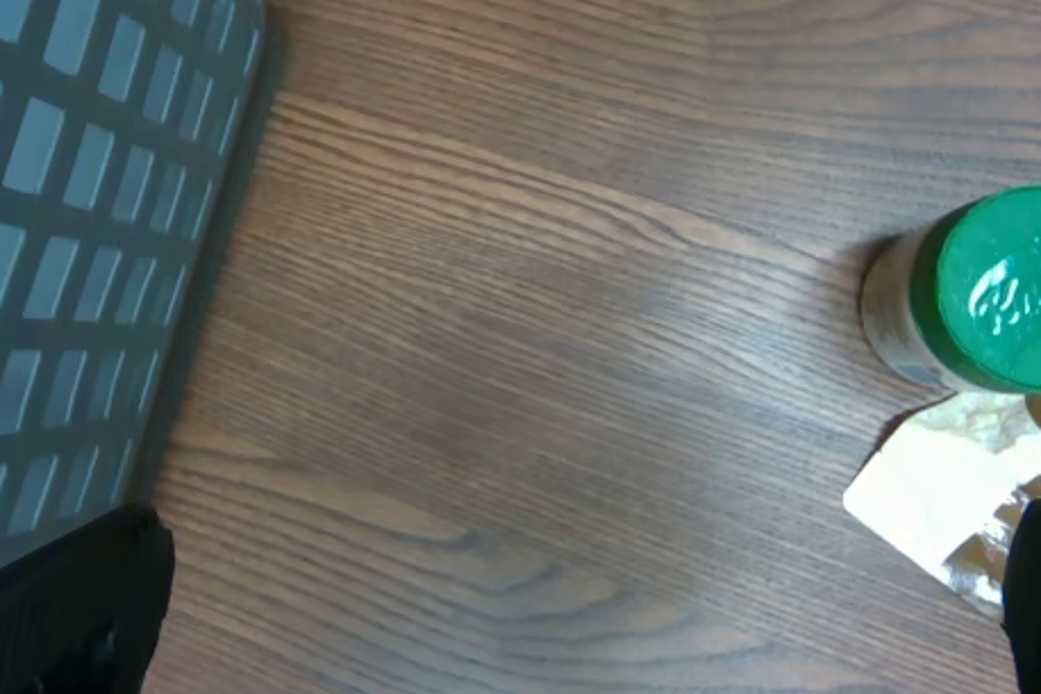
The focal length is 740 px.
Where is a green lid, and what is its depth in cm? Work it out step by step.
Position in the image: (1033, 281)
Edges: (1034, 187), (1034, 390)
Apparent size = 390 - 187 = 203 px
True size ≈ 6.3 cm
Depth = focal length · true size / apparent size = 740 · 6.3 / 203 = 23.0 cm
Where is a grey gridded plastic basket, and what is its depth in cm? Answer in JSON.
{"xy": [53, 37], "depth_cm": 20.0}
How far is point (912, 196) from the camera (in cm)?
31.7
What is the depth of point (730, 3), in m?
0.336
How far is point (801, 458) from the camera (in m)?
0.309
